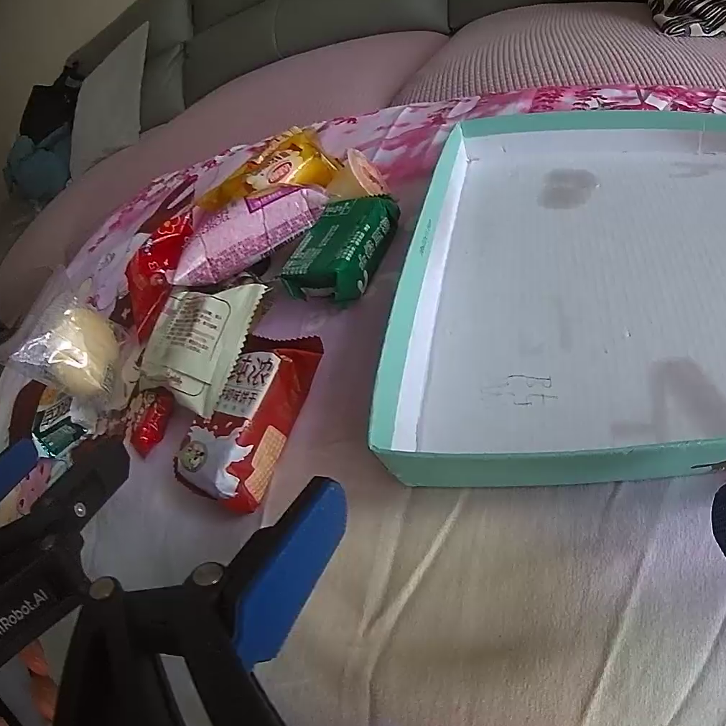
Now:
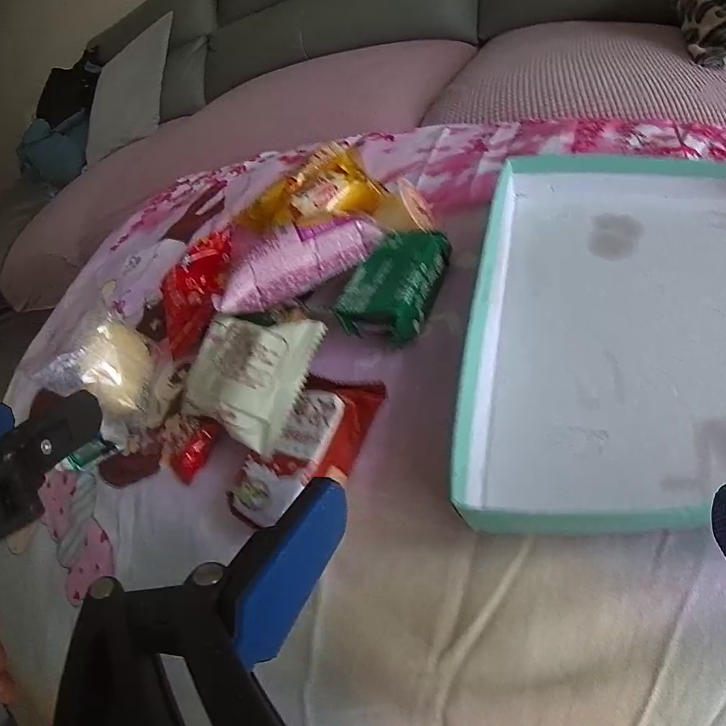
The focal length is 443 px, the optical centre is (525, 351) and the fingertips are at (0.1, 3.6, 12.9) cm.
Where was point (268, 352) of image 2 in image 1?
[211, 316]
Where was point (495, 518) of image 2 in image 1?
[425, 467]
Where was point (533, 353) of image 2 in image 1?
[475, 303]
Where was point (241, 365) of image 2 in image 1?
[188, 331]
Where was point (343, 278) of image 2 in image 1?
[292, 245]
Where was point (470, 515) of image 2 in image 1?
[395, 463]
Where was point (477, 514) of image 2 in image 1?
[403, 462]
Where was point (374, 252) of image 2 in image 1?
[321, 218]
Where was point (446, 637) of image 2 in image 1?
[376, 602]
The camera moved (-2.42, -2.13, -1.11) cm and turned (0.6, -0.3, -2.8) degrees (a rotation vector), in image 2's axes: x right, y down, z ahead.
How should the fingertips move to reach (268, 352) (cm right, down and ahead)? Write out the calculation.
In image 1: (211, 316)
Lens distortion: too large to triangulate
Depth: about 17.6 cm
Right of the camera: about -11.7 cm
Down from the camera: about 0.0 cm
From the fingertips = (right, down, depth) - fingertips = (-11.7, 0.0, 17.6) - (0.1, 3.6, 12.9) = (-11.8, -3.6, 4.7) cm
Between the fingers? no
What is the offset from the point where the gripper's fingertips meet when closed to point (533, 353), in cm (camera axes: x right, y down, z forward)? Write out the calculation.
In image 1: (475, 303)
Lens distortion: small
With the camera's turn undone = (475, 303) rotated by (-0.6, 0.3, 2.8) degrees = (480, 305)
Parallax in x = 480 - 533 = -53 px
Pixels from centre = 480 - 525 = -45 px
Depth = (focal length * move right - pixels from centre * move ahead) / parallax = (443 * (-2.42) - (-45) * (-1.11)) / (-53) = (-1072.06 - 49.95) / (-53) = -1122.01 / (-53) = 21.2 cm
Right of the camera = (x - centre x) * depth / focal length = (533 - 525) * 21.2 / 443 = 0.4 cm
Down from the camera = (y - centre y) * depth / focal length = (353 - 351) * 21.2 / 443 = 0.1 cm
From the fingertips = (right, down, depth) - fingertips = (0.4, 0.1, 21.2) - (0.1, 3.6, 12.9) = (0.3, -3.5, 8.3) cm
Between the fingers? no
